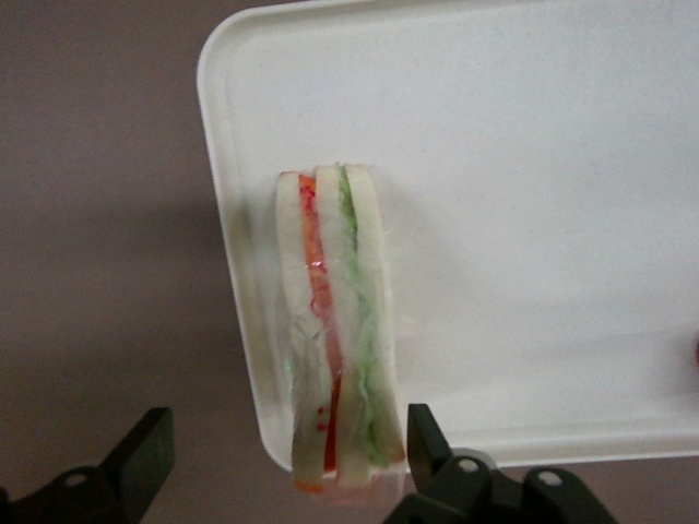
Where in the image can you see a sandwich? Answer: <336, 328>
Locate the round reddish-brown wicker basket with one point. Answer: not in view
What depth would a depth sensor at the camera report for the point at <60, 236>? Answer: approx. 0.246 meters
